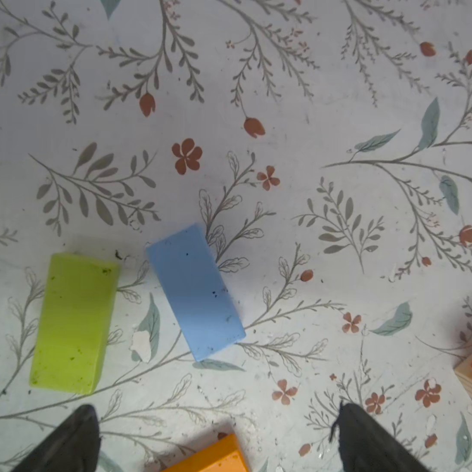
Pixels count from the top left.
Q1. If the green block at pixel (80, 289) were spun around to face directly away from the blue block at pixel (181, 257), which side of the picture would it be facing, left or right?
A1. left

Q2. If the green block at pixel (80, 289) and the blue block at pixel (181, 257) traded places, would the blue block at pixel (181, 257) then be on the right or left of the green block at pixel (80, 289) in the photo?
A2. left

